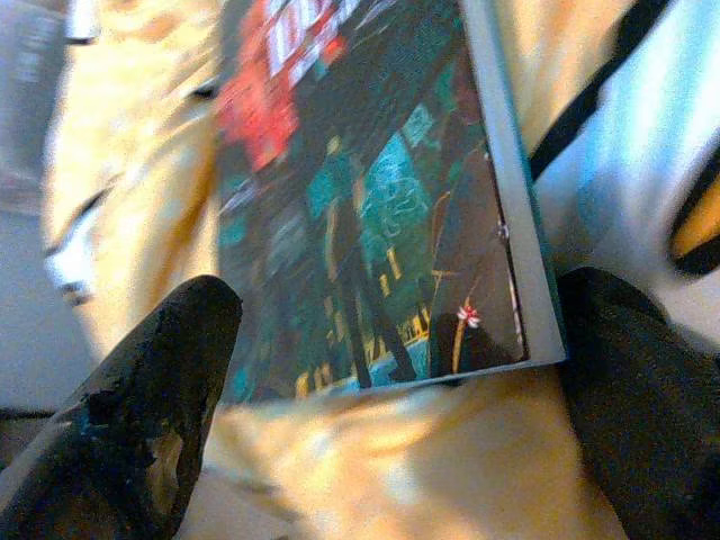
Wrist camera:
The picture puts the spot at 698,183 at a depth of 85 mm.
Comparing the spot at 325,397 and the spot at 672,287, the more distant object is the spot at 325,397.
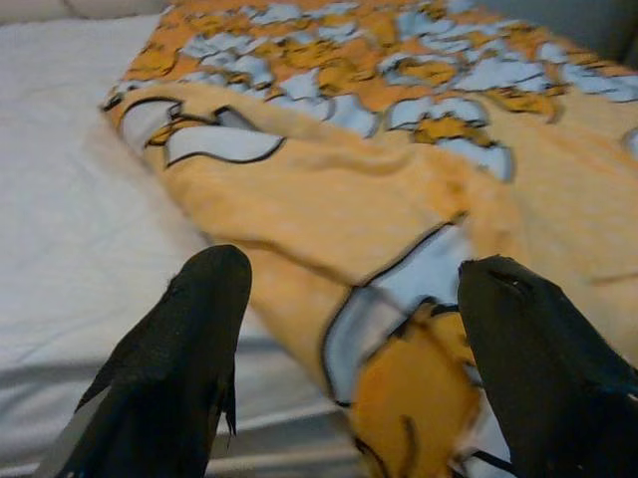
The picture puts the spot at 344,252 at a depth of 299 mm.
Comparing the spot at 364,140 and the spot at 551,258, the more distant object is the spot at 364,140.
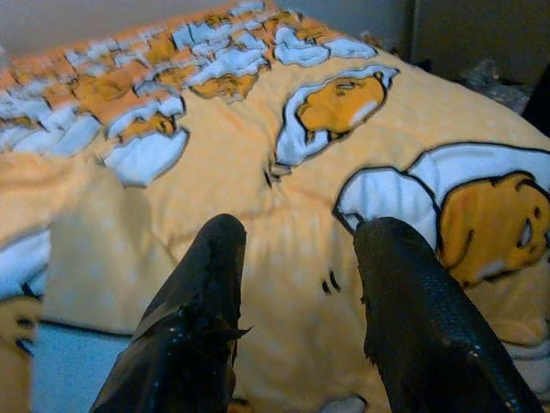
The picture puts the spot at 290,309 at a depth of 332 mm.
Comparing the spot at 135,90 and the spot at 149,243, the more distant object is the spot at 135,90.
